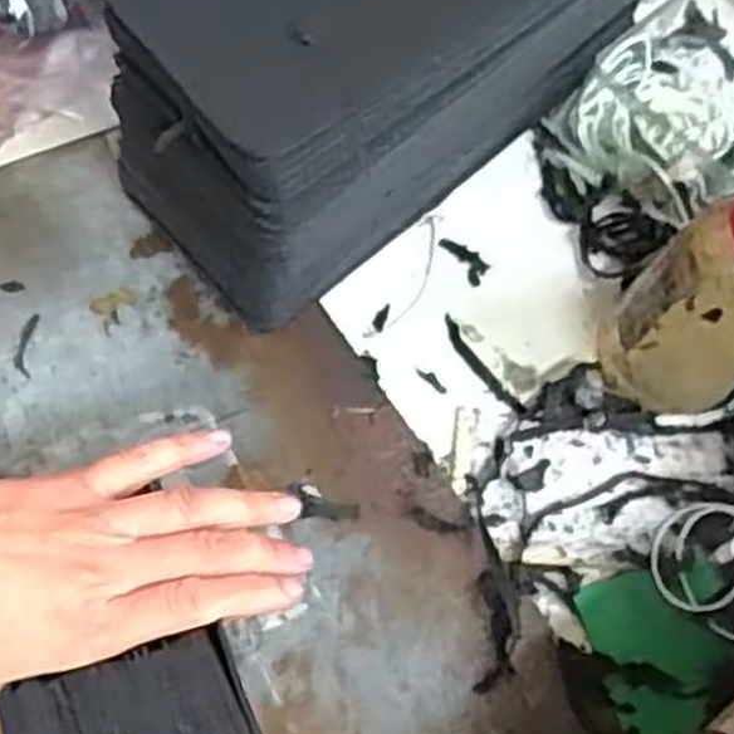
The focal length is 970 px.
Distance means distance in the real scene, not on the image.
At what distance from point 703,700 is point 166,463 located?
0.845 ft

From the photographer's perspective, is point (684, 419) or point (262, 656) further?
point (684, 419)

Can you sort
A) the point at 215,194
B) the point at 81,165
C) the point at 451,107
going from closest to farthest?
the point at 215,194 → the point at 451,107 → the point at 81,165

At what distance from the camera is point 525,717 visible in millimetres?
416

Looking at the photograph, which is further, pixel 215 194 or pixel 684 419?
pixel 684 419

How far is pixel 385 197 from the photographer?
1.513 ft

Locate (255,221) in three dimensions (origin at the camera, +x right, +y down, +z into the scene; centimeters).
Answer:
(-4.6, -5.7, 39.6)

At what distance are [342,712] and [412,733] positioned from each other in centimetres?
3.1

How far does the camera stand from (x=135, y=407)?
17.45 inches

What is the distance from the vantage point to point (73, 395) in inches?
17.34

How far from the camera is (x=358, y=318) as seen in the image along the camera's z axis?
491 mm

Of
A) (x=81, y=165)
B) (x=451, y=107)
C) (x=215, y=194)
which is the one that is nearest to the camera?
(x=215, y=194)

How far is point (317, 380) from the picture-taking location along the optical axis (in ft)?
1.546

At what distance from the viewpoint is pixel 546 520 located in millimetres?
459

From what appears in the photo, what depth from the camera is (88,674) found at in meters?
0.318

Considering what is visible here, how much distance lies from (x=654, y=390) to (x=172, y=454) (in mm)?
238

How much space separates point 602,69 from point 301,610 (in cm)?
31.4

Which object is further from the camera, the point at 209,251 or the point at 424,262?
the point at 424,262

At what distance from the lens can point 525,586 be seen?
44.3 cm

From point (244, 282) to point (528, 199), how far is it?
18.6 cm

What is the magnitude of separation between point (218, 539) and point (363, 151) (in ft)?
0.550

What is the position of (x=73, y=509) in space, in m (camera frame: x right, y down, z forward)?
(-0.105, 0.051, 0.336)

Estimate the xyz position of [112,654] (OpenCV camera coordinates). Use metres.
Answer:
(-0.088, 0.099, 0.321)
